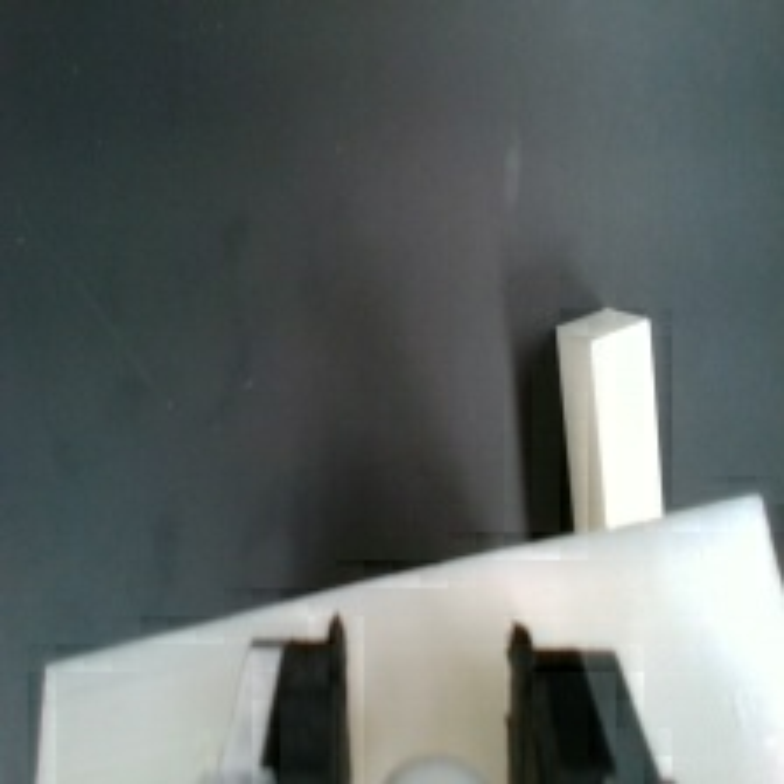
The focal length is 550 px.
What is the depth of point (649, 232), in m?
0.214
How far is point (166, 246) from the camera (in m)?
0.196
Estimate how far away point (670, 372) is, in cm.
21.9
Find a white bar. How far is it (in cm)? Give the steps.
Pixel: (607, 358)
Endpoints: (564, 422), (655, 415)
Size in the image = √((655 − 564)² + (422 − 415)²) = 91 px
Physical size ≈ 3.3 cm
Depth = focal length × physical size ÷ size in the image = 550 × 3.3 ÷ 91 = 19.9 cm
